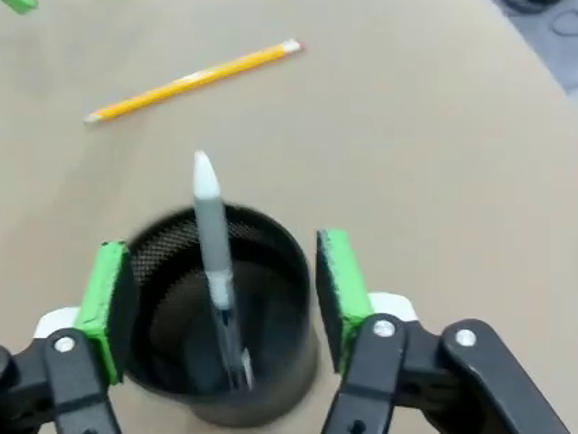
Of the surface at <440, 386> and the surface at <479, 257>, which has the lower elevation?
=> the surface at <479, 257>
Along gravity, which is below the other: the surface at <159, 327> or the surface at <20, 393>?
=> the surface at <159, 327>
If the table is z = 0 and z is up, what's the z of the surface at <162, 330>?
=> 4.4 cm
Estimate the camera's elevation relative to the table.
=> 27.3 cm
